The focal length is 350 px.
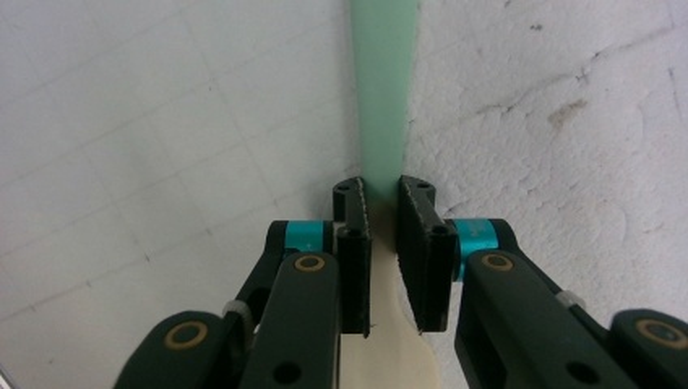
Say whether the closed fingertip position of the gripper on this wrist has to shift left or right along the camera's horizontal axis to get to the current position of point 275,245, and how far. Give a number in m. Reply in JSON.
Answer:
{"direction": "left", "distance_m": 0.024}

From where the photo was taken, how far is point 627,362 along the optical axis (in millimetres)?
50

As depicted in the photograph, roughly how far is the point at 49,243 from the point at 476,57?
145 millimetres

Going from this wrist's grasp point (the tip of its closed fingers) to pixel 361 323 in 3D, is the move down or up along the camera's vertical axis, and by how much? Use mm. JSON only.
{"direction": "down", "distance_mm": 20}

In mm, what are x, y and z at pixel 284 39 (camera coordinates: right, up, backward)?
(-17, 43, -98)

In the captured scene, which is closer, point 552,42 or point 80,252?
point 552,42

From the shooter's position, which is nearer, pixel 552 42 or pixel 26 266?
pixel 552 42

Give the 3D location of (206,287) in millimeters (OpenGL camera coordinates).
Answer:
(-46, -31, -117)

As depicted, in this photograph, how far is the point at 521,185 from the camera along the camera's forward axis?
10.4cm

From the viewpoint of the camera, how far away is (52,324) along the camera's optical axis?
0.403 ft

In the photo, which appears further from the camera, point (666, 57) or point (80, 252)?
point (80, 252)

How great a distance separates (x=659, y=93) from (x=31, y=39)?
17.7 centimetres

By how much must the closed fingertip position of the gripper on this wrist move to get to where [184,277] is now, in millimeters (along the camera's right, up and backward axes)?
(-62, -21, -4)

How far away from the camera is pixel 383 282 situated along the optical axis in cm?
10.0

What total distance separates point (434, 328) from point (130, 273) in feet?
0.329

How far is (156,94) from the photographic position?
10.3cm

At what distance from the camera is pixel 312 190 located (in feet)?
0.352

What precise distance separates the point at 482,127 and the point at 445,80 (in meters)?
0.017

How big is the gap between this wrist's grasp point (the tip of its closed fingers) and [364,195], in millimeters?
22

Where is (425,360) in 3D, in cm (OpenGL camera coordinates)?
(2.8, -5.7, -12.0)

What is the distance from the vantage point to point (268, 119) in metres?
0.103

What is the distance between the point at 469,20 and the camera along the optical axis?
9.5cm

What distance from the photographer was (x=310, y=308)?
0.181ft

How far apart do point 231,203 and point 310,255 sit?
5.2 cm

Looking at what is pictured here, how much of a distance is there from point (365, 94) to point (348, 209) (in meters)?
0.038
